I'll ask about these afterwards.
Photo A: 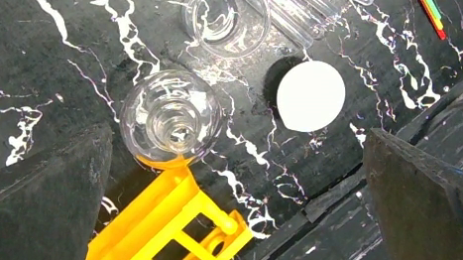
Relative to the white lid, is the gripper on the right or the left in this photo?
Left
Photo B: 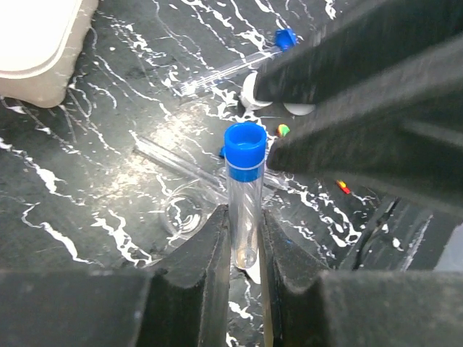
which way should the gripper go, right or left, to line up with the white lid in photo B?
Left
